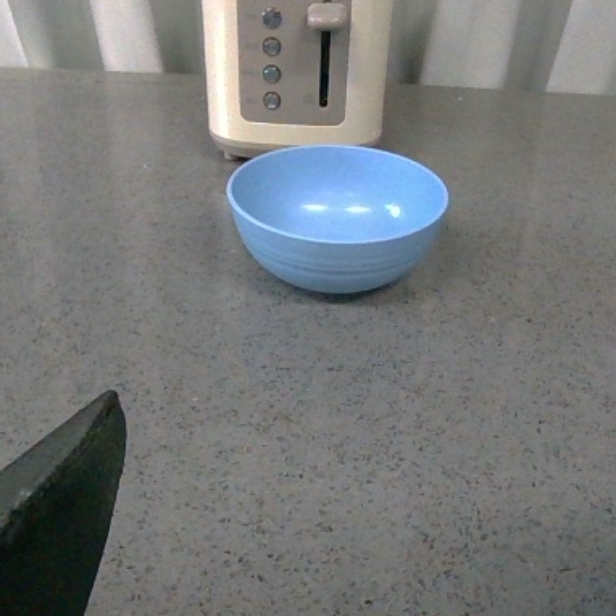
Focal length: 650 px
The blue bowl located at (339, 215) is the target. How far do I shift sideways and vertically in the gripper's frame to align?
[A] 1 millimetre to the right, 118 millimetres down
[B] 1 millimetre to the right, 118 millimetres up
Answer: [A]
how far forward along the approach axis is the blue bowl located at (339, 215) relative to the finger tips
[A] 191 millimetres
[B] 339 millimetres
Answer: [B]
